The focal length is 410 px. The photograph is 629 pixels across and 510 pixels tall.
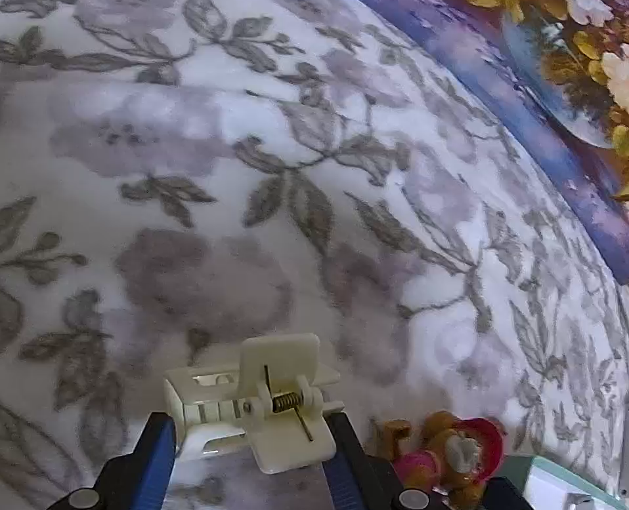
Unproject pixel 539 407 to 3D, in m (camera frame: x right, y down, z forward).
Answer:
(0.163, 0.097, 0.237)

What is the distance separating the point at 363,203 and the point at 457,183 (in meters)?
0.076

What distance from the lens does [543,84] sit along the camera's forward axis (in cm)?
30.5

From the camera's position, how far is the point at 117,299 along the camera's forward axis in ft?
0.426

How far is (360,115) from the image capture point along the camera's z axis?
0.753 feet

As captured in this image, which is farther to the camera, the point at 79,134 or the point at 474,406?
the point at 474,406

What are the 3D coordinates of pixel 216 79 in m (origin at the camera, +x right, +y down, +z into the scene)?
(-0.045, -0.091, 0.187)

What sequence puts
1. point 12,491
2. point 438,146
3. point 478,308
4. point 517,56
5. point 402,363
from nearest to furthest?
point 12,491
point 402,363
point 478,308
point 438,146
point 517,56

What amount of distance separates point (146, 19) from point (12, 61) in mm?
76

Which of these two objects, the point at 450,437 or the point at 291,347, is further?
the point at 450,437

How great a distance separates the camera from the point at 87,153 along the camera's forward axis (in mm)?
141

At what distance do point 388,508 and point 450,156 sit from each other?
24.3cm

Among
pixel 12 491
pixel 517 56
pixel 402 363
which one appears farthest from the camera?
pixel 517 56

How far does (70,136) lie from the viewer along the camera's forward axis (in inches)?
5.48

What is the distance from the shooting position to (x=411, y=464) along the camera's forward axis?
148mm

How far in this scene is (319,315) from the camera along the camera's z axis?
0.558 feet

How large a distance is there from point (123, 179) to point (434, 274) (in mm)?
160

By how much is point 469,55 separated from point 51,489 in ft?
1.327

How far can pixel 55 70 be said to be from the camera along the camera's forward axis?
145mm

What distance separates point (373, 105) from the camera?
9.45 inches

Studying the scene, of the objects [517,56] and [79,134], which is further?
[517,56]

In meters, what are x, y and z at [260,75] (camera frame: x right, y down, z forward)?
(-0.025, -0.098, 0.203)

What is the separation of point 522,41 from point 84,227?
0.358 meters
